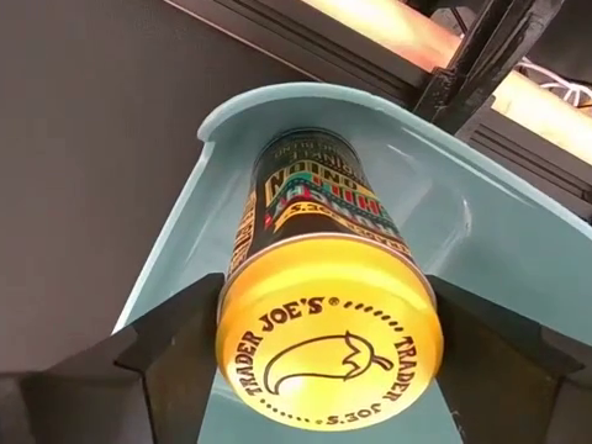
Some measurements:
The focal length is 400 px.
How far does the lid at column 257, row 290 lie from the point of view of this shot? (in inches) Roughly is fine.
3
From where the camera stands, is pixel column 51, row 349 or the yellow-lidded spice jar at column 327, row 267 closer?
yellow-lidded spice jar at column 327, row 267
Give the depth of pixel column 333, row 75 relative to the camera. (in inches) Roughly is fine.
6
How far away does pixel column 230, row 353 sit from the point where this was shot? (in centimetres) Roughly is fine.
8
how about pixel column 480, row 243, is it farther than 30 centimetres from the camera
nope
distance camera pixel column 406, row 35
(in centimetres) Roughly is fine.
15
